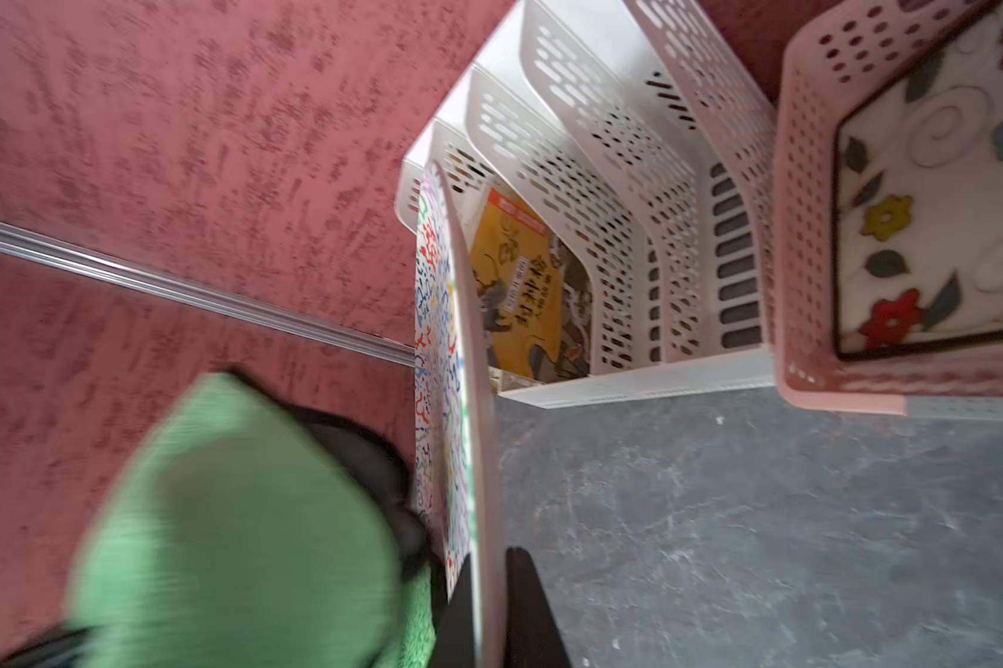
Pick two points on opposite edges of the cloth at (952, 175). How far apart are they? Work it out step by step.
Physical size: about 20.6 cm
Opposite edges: (952, 39), (952, 344)
Size in the image = 344 - 39 = 305 px
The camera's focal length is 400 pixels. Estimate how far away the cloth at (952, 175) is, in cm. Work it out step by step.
Distance from the camera = focal length * physical size / size in the image = 400 * 20.6 / 305 = 27.0 cm
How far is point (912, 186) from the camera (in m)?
0.295
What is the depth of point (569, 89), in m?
0.335
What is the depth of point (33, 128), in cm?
48.3
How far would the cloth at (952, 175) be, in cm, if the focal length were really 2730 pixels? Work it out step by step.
Distance from the camera = focal length * physical size / size in the image = 2730 * 20.6 / 305 = 184.4 cm
